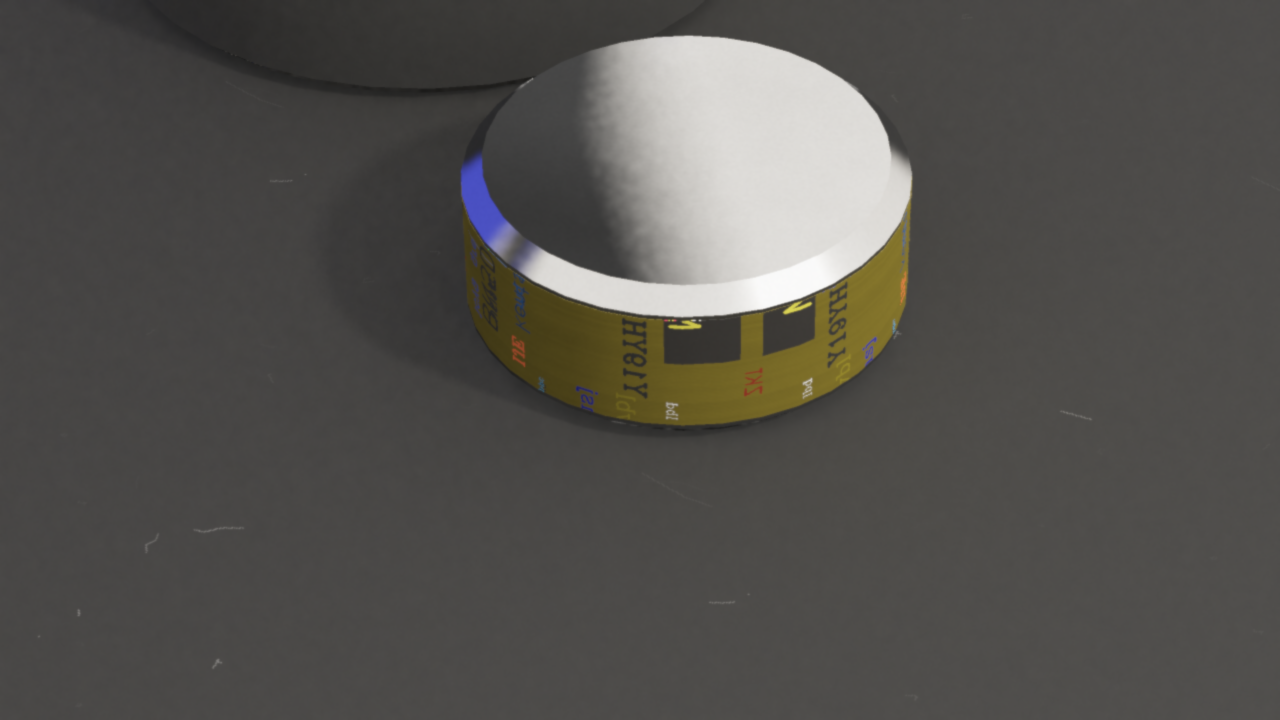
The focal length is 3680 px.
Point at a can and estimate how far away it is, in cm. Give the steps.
Location: (686, 232)
Edges: (464, 233), (909, 233)
Size in the image = 909 - 464 = 445 px
Actual size ~ 8.3 cm
Depth = focal length * actual size / size in the image = 3680 * 8.3 / 445 = 68.6 cm
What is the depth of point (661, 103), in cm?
70.4
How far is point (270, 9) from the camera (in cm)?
75.7
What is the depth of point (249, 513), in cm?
67.0
